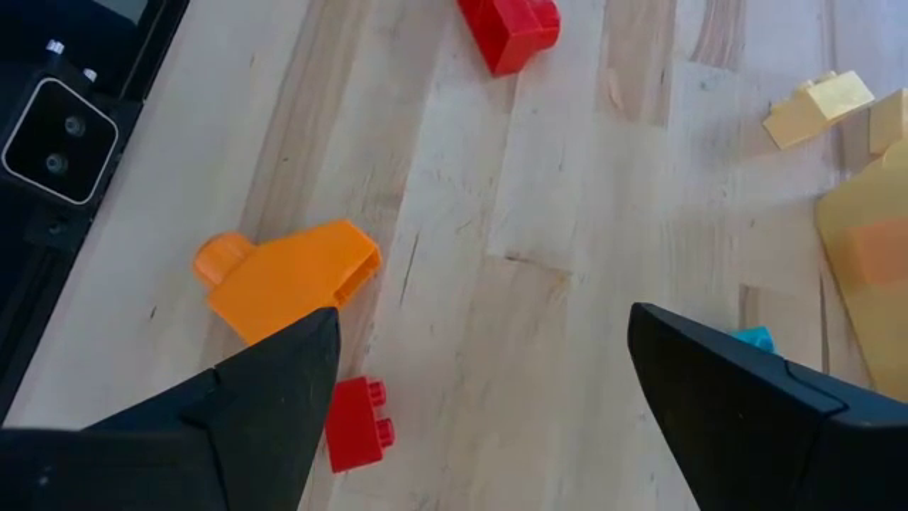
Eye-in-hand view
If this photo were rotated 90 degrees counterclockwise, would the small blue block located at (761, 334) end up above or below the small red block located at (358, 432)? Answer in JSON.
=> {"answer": "above"}
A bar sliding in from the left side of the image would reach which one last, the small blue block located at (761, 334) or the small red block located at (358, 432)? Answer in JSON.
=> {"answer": "the small blue block"}
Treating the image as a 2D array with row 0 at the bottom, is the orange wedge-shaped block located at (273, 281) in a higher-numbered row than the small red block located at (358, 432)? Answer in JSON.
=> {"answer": "yes"}
